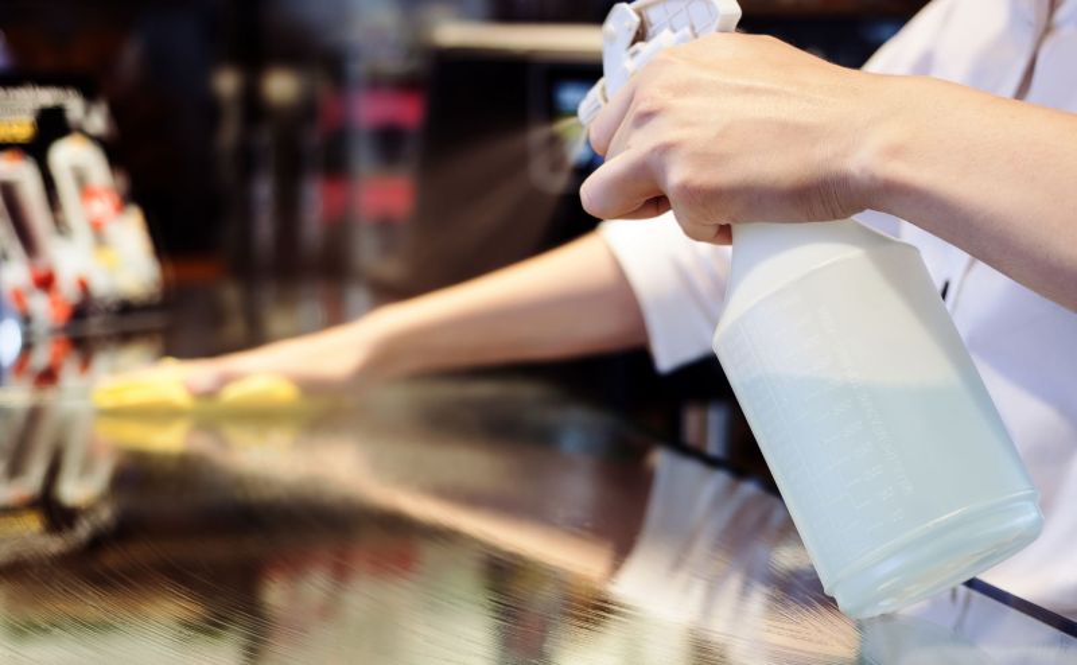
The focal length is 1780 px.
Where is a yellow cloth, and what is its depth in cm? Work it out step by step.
Position in the image: (182, 400)
Opposite edges: (93, 392), (300, 392)
Span in pixels = 300 - 93 = 207 px
Actual span ≈ 15.4 cm
Depth = focal length * actual span / span in pixels = 1780 * 15.4 / 207 = 132.4 cm
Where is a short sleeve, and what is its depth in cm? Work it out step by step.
Position in the image: (671, 286)
Opposite edges: (644, 221), (700, 357)
Span in pixels = sqrt((700 - 644)^2 + (357 - 221)^2) = 147 px
Actual span ≈ 9.9 cm
Depth = focal length * actual span / span in pixels = 1780 * 9.9 / 147 = 119.9 cm
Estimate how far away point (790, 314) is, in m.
0.798
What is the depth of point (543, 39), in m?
1.670
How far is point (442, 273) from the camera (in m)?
1.818
